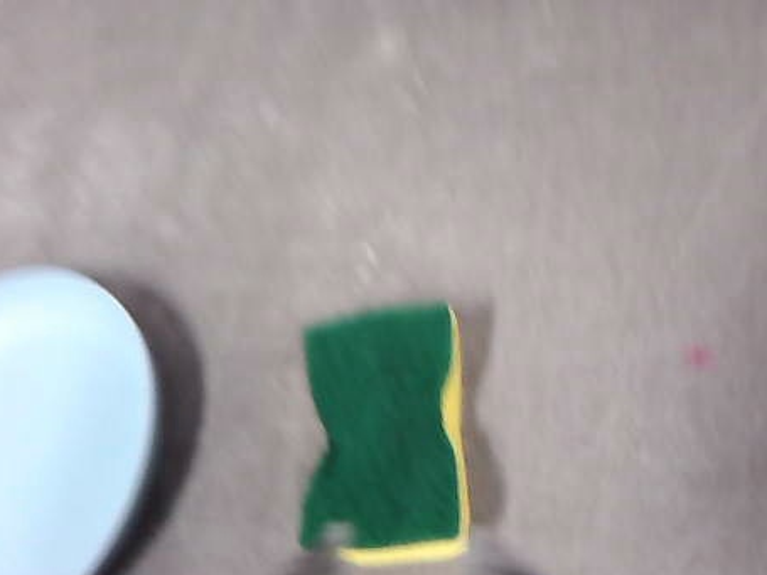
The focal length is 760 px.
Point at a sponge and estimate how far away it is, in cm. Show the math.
Location: (385, 366)
Edge pixels: (373, 311), (387, 563)
Apparent size = sqrt((387 - 373)^2 + (563 - 311)^2) = 252 px
Physical size ≈ 10.4 cm
Distance = focal length * physical size / apparent size = 760 * 10.4 / 252 = 31.4 cm
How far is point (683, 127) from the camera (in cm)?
33.6
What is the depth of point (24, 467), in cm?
39.8
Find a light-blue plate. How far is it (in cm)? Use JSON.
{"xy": [7, 422], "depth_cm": 41.2}
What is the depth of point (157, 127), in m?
0.456
